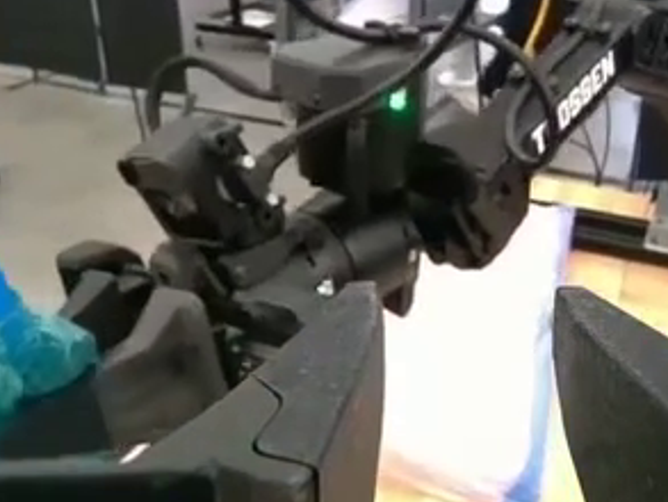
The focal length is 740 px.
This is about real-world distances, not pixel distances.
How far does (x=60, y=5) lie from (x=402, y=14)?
1.88m

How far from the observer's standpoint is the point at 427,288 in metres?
0.73

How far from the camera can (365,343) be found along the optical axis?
8.5 cm

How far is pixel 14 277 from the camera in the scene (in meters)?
2.36

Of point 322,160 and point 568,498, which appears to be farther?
point 568,498

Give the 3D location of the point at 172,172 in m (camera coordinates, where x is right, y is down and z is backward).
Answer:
(-0.065, -0.033, -0.309)

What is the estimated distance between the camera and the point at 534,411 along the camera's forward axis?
22.92 inches

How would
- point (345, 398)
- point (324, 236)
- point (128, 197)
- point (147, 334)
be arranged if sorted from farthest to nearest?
point (128, 197) → point (324, 236) → point (147, 334) → point (345, 398)

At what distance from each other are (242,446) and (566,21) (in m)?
0.47

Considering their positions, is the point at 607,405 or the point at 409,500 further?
the point at 409,500

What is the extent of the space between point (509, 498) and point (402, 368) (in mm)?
145

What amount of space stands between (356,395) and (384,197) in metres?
0.28

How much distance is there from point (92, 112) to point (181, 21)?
1.981 feet

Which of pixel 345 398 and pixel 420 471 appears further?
pixel 420 471

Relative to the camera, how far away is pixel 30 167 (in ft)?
10.01

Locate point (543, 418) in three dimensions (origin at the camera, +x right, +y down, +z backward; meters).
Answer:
(0.168, 0.133, -0.585)

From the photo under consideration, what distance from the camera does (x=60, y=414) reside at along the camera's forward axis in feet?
0.90

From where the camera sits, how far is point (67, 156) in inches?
124.31

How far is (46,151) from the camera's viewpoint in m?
3.21

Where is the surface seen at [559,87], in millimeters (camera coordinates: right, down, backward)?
(137, -99, -430)

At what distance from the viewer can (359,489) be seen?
0.278ft

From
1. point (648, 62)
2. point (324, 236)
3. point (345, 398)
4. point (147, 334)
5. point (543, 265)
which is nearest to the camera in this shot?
point (345, 398)

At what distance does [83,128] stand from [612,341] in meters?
3.56
